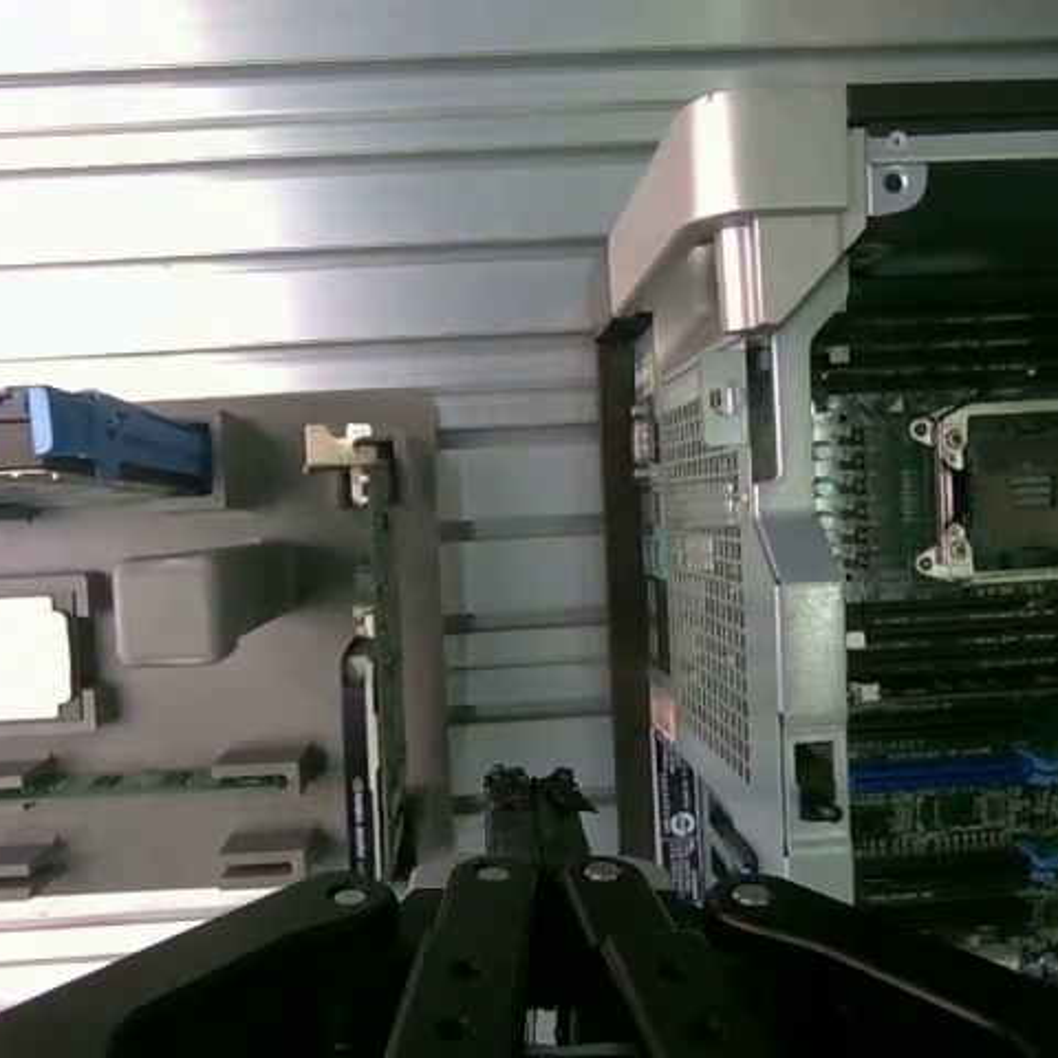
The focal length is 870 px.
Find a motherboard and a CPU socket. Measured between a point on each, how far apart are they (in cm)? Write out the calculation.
Motherboard: at (1006, 424), depth ~ 36.0 cm
CPU socket: at (1030, 472), depth ~ 36.1 cm
Offset across the image ~ 2.3 cm
Depth offset = 36.1 - 36.0 = 0.1 cm
Total distance = sqrt(offset across the image**2 + depth offset**2) = sqrt(2.3**2 + 0.1**2) = 2.3 cm
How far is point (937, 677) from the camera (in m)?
0.362
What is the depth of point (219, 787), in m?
0.346
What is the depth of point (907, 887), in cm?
36.6
